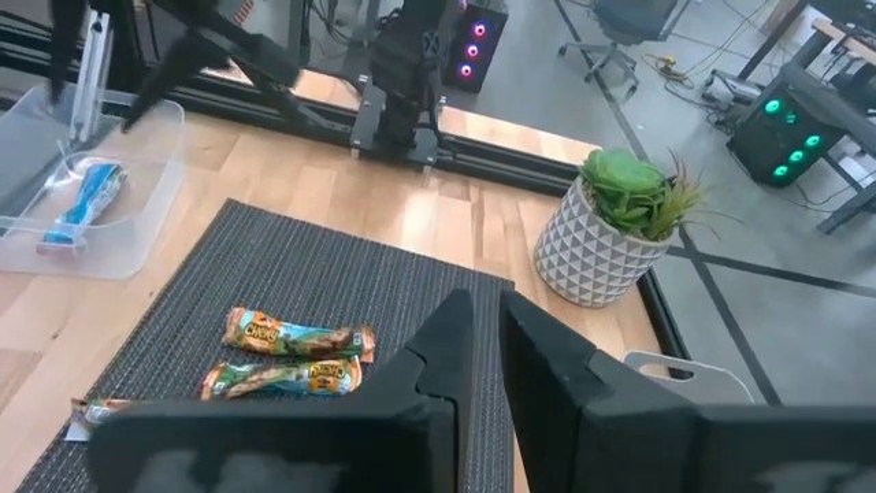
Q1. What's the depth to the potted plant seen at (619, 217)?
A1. approximately 19.0 inches

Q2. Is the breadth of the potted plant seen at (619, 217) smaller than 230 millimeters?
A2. yes

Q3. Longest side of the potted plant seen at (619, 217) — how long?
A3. approximately 7.3 inches

